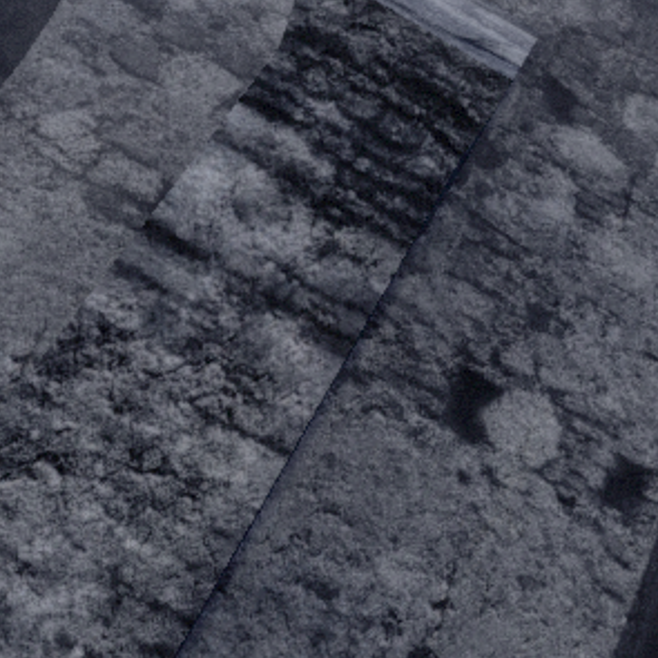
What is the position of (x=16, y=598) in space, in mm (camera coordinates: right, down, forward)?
(-623, 532, 1805)

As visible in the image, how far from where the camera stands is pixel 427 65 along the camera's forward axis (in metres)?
2.01

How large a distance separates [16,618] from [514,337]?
195 centimetres

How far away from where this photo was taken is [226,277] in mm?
1945

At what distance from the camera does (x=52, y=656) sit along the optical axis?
179 centimetres

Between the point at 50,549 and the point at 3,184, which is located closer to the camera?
the point at 50,549

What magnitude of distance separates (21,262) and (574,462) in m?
2.32

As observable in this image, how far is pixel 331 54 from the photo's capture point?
6.71ft

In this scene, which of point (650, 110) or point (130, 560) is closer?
point (130, 560)

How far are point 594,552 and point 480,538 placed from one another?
1.53ft

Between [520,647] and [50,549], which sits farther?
[520,647]

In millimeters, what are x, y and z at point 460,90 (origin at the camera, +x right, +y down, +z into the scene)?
(386, -706, 2000)

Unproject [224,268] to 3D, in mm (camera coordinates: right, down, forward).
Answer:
(-258, -171, 1950)

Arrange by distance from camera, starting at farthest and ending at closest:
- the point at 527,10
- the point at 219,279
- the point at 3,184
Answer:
the point at 527,10, the point at 3,184, the point at 219,279

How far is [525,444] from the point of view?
2.97 m

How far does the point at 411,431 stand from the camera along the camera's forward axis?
297 cm

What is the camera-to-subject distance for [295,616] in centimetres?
287

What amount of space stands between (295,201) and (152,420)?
0.64 metres

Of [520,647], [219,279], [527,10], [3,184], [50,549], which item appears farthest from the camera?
[527,10]

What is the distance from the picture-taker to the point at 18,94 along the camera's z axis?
3124 mm

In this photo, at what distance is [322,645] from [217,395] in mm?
1371

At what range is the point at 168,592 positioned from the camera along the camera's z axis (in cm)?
182

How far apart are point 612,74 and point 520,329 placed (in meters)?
1.40
